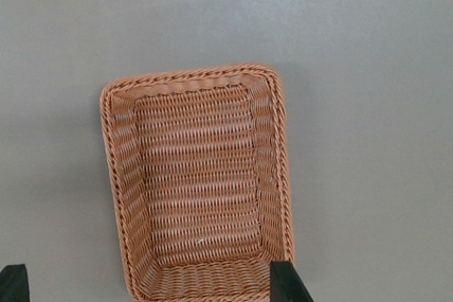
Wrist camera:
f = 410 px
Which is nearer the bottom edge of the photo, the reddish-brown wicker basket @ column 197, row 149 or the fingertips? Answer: the fingertips
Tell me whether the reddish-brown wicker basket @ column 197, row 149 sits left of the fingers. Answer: nope
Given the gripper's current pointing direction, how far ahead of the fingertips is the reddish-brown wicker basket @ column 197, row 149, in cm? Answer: 44.5 centimetres
